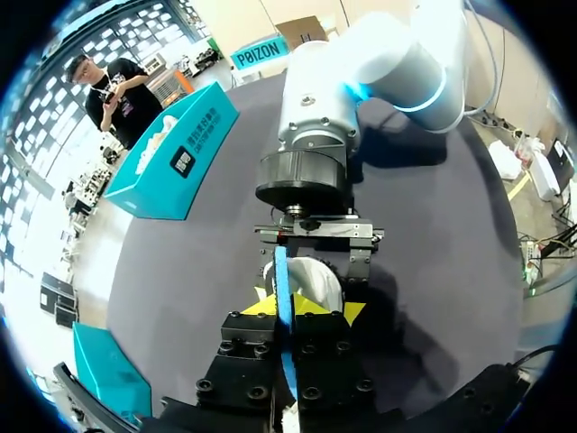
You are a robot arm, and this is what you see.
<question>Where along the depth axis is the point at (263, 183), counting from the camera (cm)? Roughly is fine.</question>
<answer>That's 13 centimetres.</answer>
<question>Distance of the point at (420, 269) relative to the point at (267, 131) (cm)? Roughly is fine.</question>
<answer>Estimated: 41 centimetres.</answer>
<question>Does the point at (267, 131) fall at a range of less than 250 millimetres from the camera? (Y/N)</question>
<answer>N</answer>
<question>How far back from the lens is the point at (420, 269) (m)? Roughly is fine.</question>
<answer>It's about 0.19 metres away.</answer>
